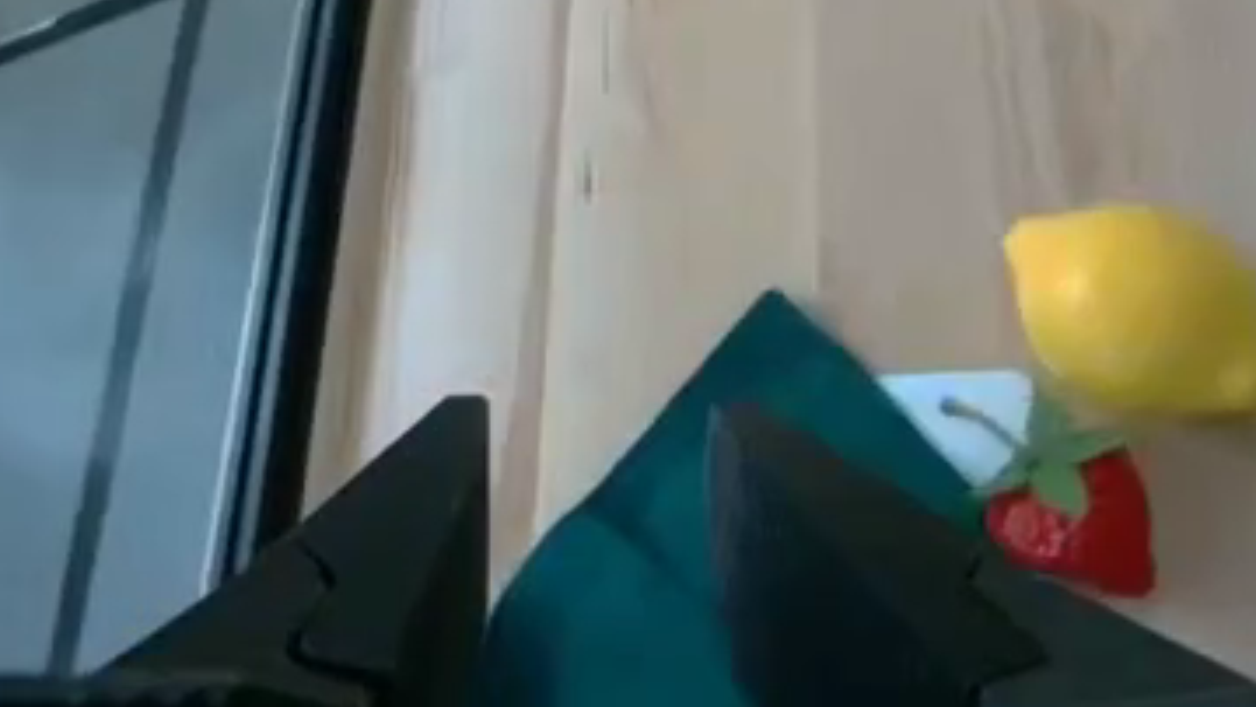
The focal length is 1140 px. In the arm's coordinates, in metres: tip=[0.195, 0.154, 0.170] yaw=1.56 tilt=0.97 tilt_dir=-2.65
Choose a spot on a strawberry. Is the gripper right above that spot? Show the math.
Strawberry: at (1079, 519)
Going straight down, the gripper lands at: (1065, 657)
Offset right in the picture ≈ 0.012 m
Offset up in the picture ≈ 0.025 m
Picture right, in the arm's axes = (cos(yaw), sin(yaw)) = (cos(1.56), sin(1.56)) = (0.011, 1.000)
Picture up, in the arm's axes = (-sin(yaw), cos(yaw)) = (-1.000, 0.011)
Move = offset right · picture right + offset up · picture up = 0.012 · (0.011, 1.000) + 0.025 · (-1.000, 0.011) = (-0.025, 0.012) m
Target = tip + move = (0.195, 0.154) + (-0.025, 0.012) = (0.170, 0.166) m
Distance to move = √((-0.025)² + 0.012²) = 0.028 m
Lined up (within 0.02 m)? 0.028 ≥ 0.02, so no
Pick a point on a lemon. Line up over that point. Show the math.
Lemon: at (1138, 306)
Going straight down, the gripper lands at: (1065, 657)
Offset right in the picture ≈ 0.034 m
Offset up in the picture ≈ 0.063 m
Picture right, in the arm's axes = (cos(yaw), sin(yaw)) = (cos(1.56), sin(1.56)) = (0.011, 1.000)
Picture up, in the arm's axes = (-sin(yaw), cos(yaw)) = (-1.000, 0.011)
Move = offset right · picture right + offset up · picture up = 0.034 · (0.011, 1.000) + 0.063 · (-1.000, 0.011) = (-0.063, 0.035) m
Target = tip + move = (0.195, 0.154) + (-0.063, 0.035) = (0.132, 0.189) m
Distance to move = √((-0.063)² + 0.035²) = 0.072 m
Lined up already (within 0.02 m)? 0.072 ≥ 0.02, so no
